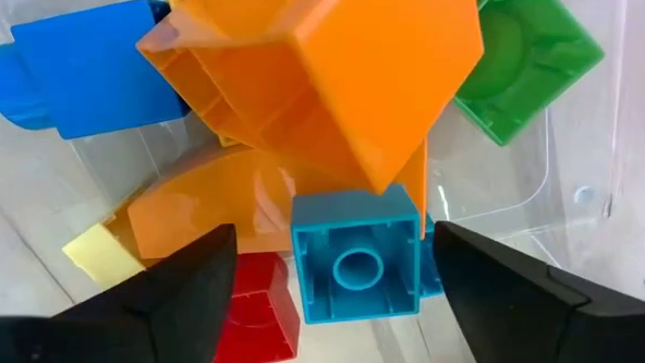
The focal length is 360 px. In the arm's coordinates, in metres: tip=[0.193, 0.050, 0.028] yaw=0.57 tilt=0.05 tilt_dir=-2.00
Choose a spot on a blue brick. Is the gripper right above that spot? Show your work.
Blue brick: at (70, 80)
Where the gripper would land: (344, 243)
Gap right in the image ~ -0.075 m
Gap up in the image ~ 0.047 m
Image right, in the arm's axes = (cos(yaw), sin(yaw)) = (cos(0.57), sin(0.57)) = (0.842, 0.540)
Image up, in the arm's axes = (-sin(yaw), cos(yaw)) = (-0.540, 0.842)
Move = gap right * image right + gap up * image up = -0.075 * (0.842, 0.540) + 0.047 * (-0.540, 0.842) = (-0.089, -0.001) m
Goal = tip + move = (0.193, 0.050) + (-0.089, -0.001) = (0.104, 0.049) m
Distance to move = sqrt((-0.089)**2 + (-0.001)**2) = 0.089 m
Lined up (within 0.02 m)? 0.089 >= 0.02, so no
